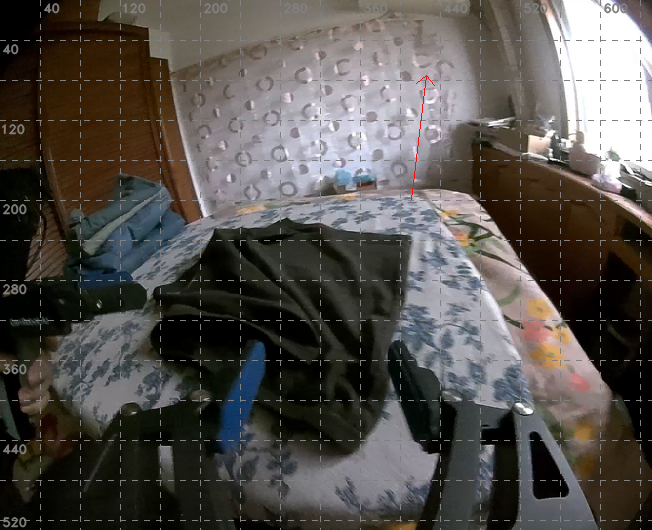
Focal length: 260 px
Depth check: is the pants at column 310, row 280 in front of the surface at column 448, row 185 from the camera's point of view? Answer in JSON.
{"result": true}
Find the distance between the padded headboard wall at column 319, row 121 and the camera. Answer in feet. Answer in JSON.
{"result_ft": 6.0}
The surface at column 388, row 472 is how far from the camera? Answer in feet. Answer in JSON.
{"result_ft": 0.3}
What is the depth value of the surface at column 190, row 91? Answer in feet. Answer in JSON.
{"result_ft": 5.5}
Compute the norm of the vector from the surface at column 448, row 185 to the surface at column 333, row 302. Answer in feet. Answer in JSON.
{"result_ft": 6.8}
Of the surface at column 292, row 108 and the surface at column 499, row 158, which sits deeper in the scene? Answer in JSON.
{"result": "surface at column 292, row 108"}
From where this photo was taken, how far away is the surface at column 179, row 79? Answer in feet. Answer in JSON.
{"result_ft": 5.3}
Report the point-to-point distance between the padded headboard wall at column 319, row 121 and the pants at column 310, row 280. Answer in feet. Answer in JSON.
{"result_ft": 6.3}
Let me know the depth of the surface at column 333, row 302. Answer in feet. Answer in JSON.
{"result_ft": 0.7}
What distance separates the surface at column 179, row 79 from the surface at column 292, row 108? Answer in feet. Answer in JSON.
{"result_ft": 3.8}
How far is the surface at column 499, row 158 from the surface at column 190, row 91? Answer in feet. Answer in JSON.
{"result_ft": 8.1}
